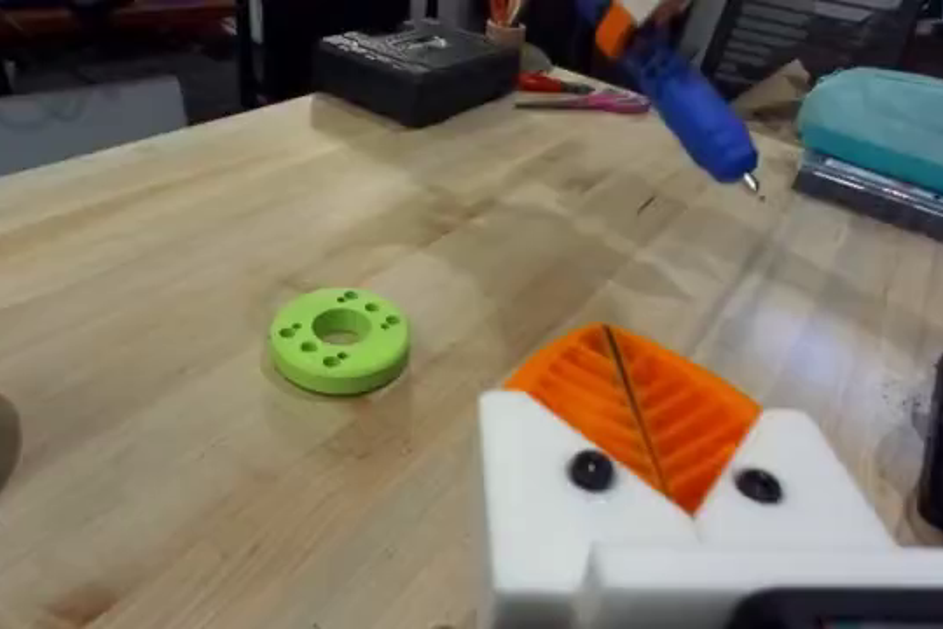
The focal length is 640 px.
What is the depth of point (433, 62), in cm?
74.3
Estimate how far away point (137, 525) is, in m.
0.306
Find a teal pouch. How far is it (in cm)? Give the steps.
Position in the image: (915, 128)
Edge pixels: (899, 179), (930, 79)
Size in pixels = sqrt((930 - 899)^2 + (179 - 79)^2) = 105 px
Physical size: about 11.2 cm
Distance = focal length * physical size / size in pixels = 640 * 11.2 / 105 = 68.3 cm
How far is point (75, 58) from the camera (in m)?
1.420
